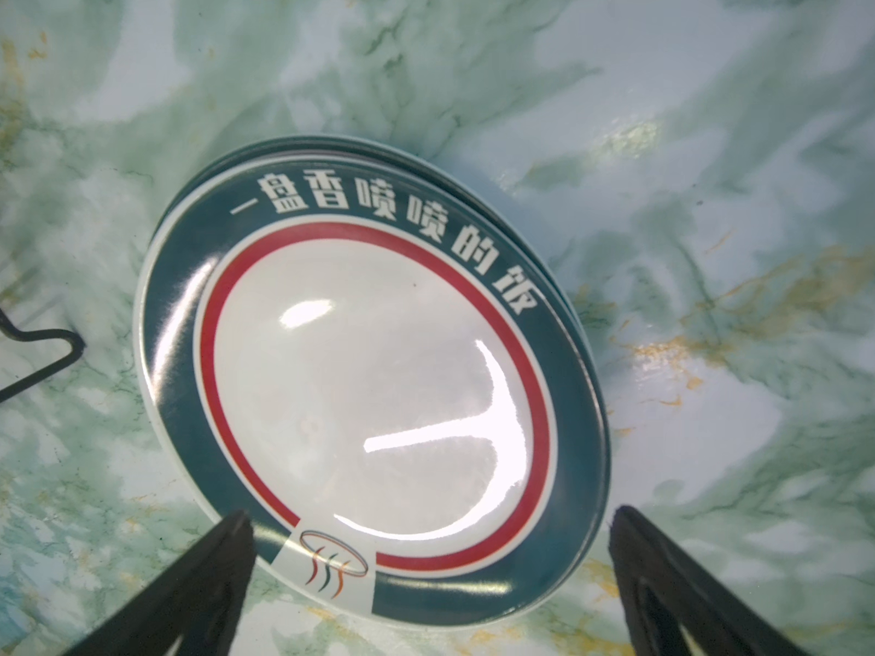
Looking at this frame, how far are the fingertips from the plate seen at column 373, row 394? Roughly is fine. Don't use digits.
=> two inches
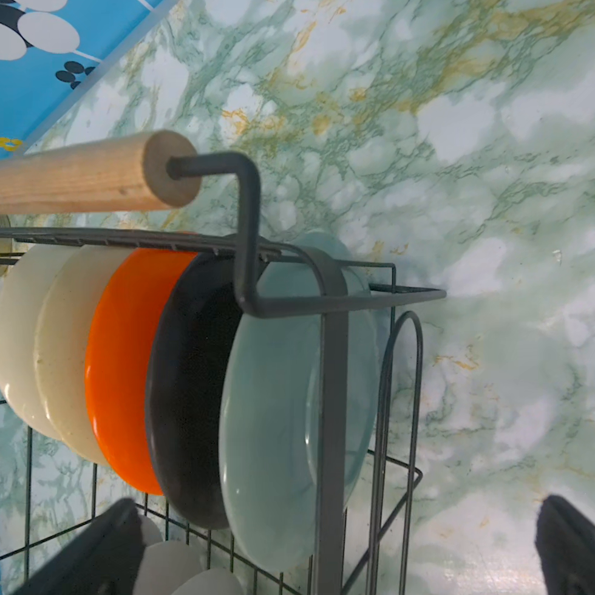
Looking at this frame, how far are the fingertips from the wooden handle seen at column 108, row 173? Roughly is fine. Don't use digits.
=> four inches
